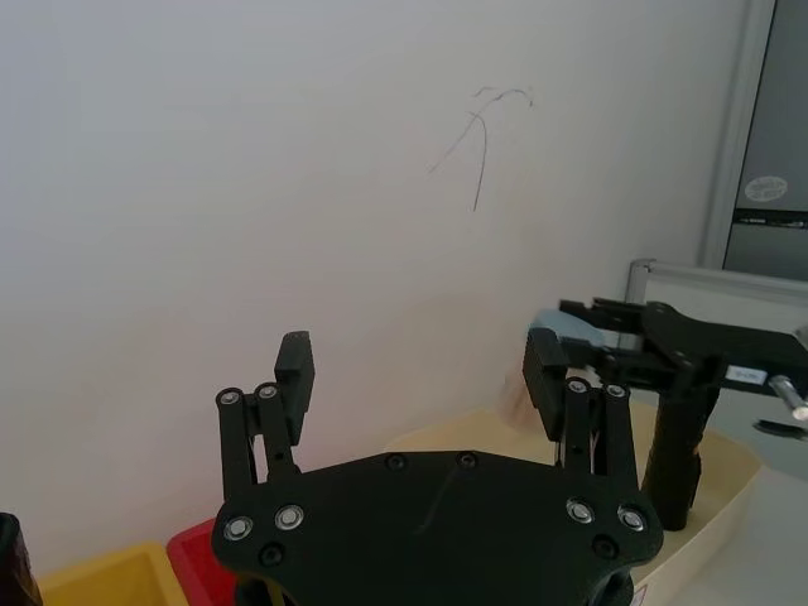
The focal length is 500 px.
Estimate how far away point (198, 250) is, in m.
0.387
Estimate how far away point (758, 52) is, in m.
0.924
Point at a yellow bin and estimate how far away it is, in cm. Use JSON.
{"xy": [135, 575], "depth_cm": 36.6}
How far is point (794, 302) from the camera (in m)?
0.684
